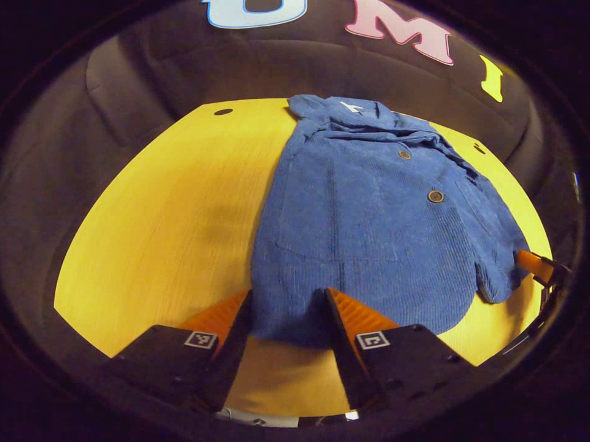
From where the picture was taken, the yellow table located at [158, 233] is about 18.4 cm away.
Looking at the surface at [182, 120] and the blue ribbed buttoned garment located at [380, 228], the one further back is the surface at [182, 120].
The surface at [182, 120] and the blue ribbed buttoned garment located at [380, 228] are 56.1 cm apart.
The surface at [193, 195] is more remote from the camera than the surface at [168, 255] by 5.5 cm.
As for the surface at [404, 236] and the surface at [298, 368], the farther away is the surface at [404, 236].
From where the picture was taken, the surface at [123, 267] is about 15.2 cm away.
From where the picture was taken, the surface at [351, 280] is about 15.0 cm away.
